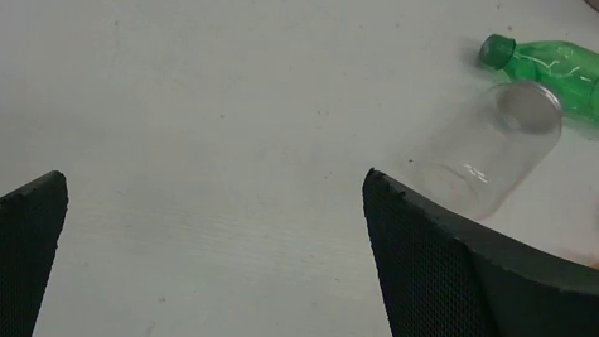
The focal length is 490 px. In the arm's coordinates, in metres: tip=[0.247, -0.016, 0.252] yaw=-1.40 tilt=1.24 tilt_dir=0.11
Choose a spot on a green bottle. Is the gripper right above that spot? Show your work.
Green bottle: pixel (590, 86)
Going straight down, the gripper lands at: (167, 279)
Offset right in the image ≈ 0.370 m
Offset up in the image ≈ 0.166 m
Image right, in the arm's axes = (cos(yaw), sin(yaw)) = (cos(-1.40), sin(-1.40)) = (0.170, -0.985)
Image up, in the arm's axes = (-sin(yaw), cos(yaw)) = (0.985, 0.170)
Move = offset right * image right + offset up * image up = 0.370 * (0.170, -0.985) + 0.166 * (0.985, 0.170) = (0.226, -0.336) m
Target = tip + move = (0.247, -0.016) + (0.226, -0.336) = (0.473, -0.352) m
Length of the move = sqrt(0.226^2 + (-0.336)^2) = 0.405 m
Lined up (within 0.02 m)? 0.405 >= 0.02, so no
